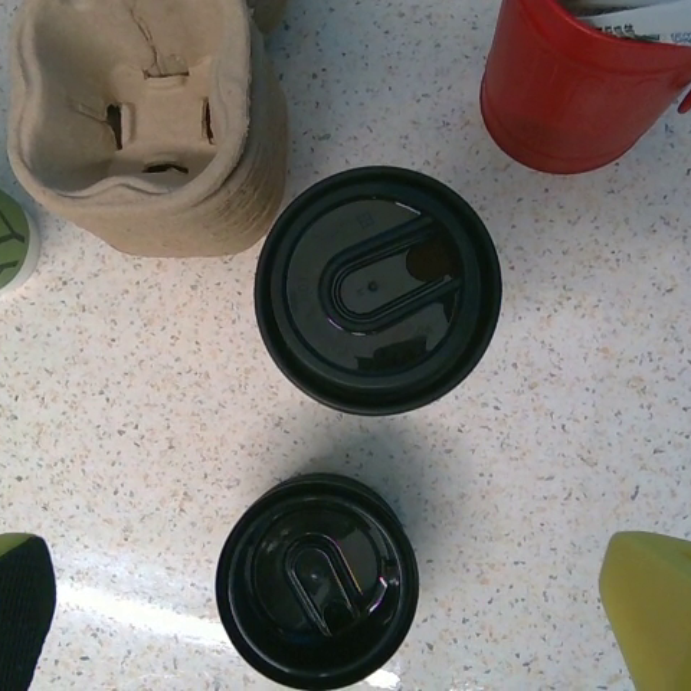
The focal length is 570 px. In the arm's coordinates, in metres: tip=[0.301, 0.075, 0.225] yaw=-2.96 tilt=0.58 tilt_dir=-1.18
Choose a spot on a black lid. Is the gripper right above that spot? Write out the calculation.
Black lid: pixel (376, 288)
Spot straight below the gripper: (373, 458)
Gap right in the image ≈ 0.007 m
Gap up in the image ≈ 0.067 m
Image right, in the arm's axes = (cos(yaw), sin(yaw)) = (cos(-2.96), sin(-2.96)) = (-0.984, -0.181)
Image up, in the arm's axes = (-sin(yaw), cos(yaw)) = (0.181, -0.984)
Move = gap right · image right + gap up · image up = 0.007 · (-0.984, -0.181) + 0.067 · (0.181, -0.984) = (0.005, -0.067) m
Goal = tip + move = (0.301, 0.075) + (0.005, -0.067) = (0.306, 0.008) m
Distance to move = √(0.005² + (-0.067)²) = 0.067 m
Lined up (within 0.02 m)? 0.067 ≥ 0.02, so no
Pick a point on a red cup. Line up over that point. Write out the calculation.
Red cup: pixel (592, 79)
Spot straight below the gripper: (373, 458)
Gap right in the image ≈ 0.091 m
Gap up in the image ≈ 0.153 m
Image right, in the arm's axes = (cos(yaw), sin(yaw)) = (cos(-2.96), sin(-2.96)) = (-0.984, -0.181)
Image up, in the arm's axes = (-sin(yaw), cos(yaw)) = (0.181, -0.984)
Move = gap right · image right + gap up · image up = 0.091 · (-0.984, -0.181) + 0.153 · (0.181, -0.984) = (-0.062, -0.167) m
Goal = tip + move = (0.301, 0.075) + (-0.062, -0.167) = (0.239, -0.092) m
Distance to move = √((-0.062)² + (-0.167)²) = 0.178 m
Lined up before moving (within 0.02 m)? 0.178 ≥ 0.02, so no
